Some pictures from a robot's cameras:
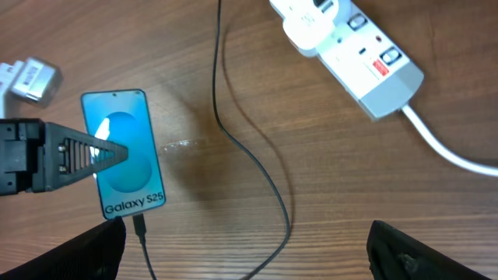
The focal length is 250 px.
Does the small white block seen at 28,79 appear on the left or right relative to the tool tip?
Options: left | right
left
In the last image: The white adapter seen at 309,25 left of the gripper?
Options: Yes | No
No
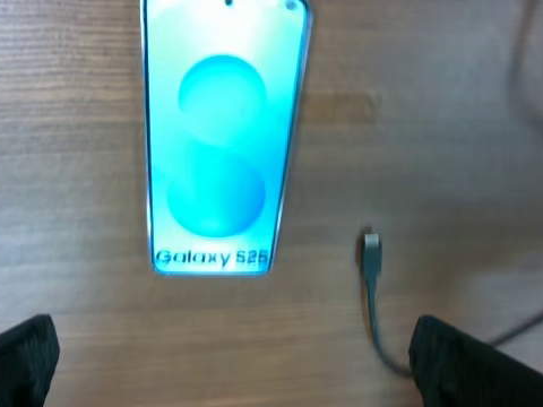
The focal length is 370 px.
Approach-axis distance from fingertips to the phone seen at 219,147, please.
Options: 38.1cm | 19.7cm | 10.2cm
10.2cm
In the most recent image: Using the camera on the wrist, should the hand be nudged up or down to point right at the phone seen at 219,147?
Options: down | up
up
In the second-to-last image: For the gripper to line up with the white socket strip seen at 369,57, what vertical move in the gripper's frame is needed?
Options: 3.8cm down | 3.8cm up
3.8cm up
